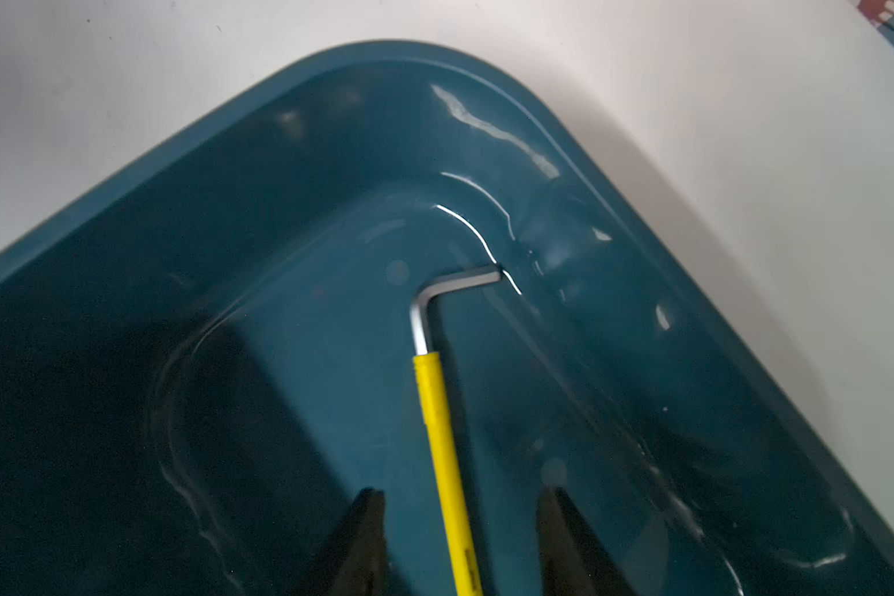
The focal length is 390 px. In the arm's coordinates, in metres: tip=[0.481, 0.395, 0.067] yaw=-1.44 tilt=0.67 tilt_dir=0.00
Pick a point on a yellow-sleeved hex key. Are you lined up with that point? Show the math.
Yellow-sleeved hex key: pixel (436, 411)
Spot straight below the gripper: (448, 468)
Offset right in the picture ≈ -0.004 m
Offset up in the picture ≈ 0.018 m
Picture right, in the arm's axes = (cos(yaw), sin(yaw)) = (cos(-1.44), sin(-1.44)) = (0.130, -0.991)
Picture up, in the arm's axes = (-sin(yaw), cos(yaw)) = (0.991, 0.130)
Move = offset right × picture right + offset up × picture up = -0.004 × (0.130, -0.991) + 0.018 × (0.991, 0.130) = (0.017, 0.006) m
New position = tip + move = (0.481, 0.395) + (0.017, 0.006) = (0.498, 0.401) m
Distance to move = √(0.017² + 0.006²) = 0.018 m
Lined up (within 0.02 m)? 0.018 < 0.02, so yes
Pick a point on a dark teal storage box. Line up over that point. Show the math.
Dark teal storage box: pixel (84, 243)
Spot straight below the gripper: (448, 468)
Offset right in the picture ≈ -0.087 m
Offset up in the picture ≈ 0.057 m
Picture right, in the arm's axes = (cos(yaw), sin(yaw)) = (cos(-1.44), sin(-1.44)) = (0.130, -0.991)
Picture up, in the arm's axes = (-sin(yaw), cos(yaw)) = (0.991, 0.130)
Move = offset right × picture right + offset up × picture up = -0.087 × (0.130, -0.991) + 0.057 × (0.991, 0.130) = (0.045, 0.094) m
New position = tip + move = (0.481, 0.395) + (0.045, 0.094) = (0.526, 0.489) m
Distance to move = √(0.045² + 0.094²) = 0.104 m
Lined up before the move (within 0.02 m)? 0.104 ≥ 0.02, so no
